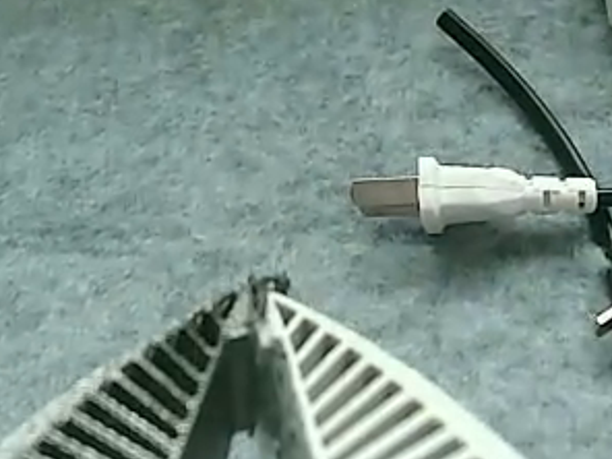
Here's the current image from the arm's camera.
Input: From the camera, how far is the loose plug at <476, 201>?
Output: Roughly 203 millimetres from the viewpoint.
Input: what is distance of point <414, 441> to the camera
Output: Estimated at 92 millimetres.
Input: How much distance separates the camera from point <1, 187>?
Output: Approximately 263 millimetres.
